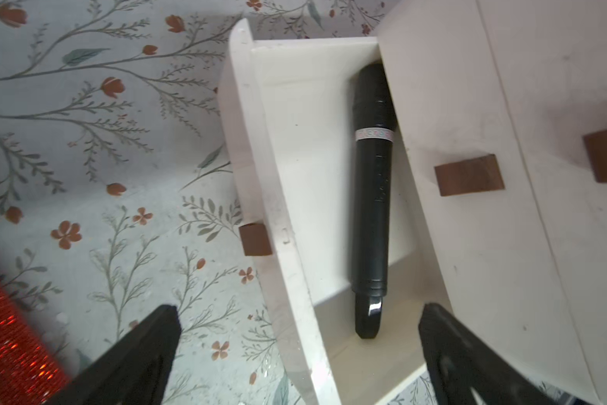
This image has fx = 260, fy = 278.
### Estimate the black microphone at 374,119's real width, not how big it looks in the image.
0.031m

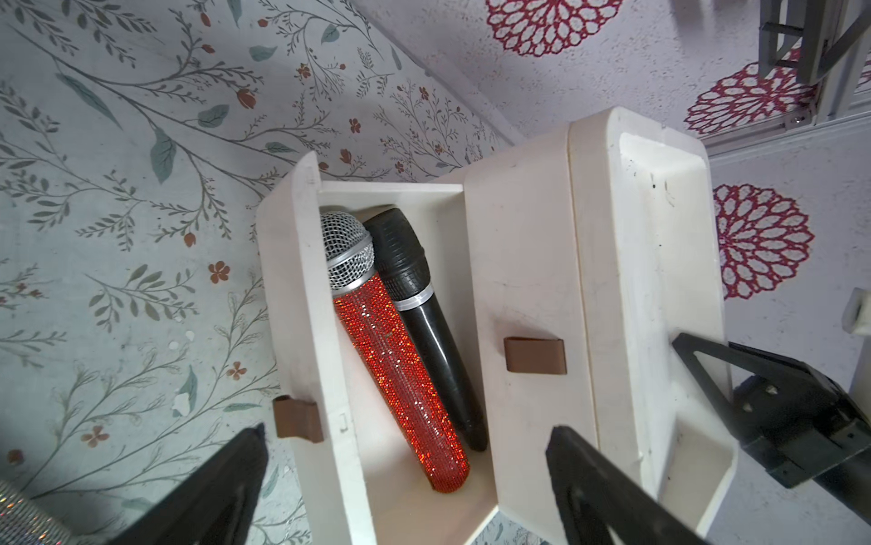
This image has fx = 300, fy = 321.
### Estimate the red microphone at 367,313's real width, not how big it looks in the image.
0.037m

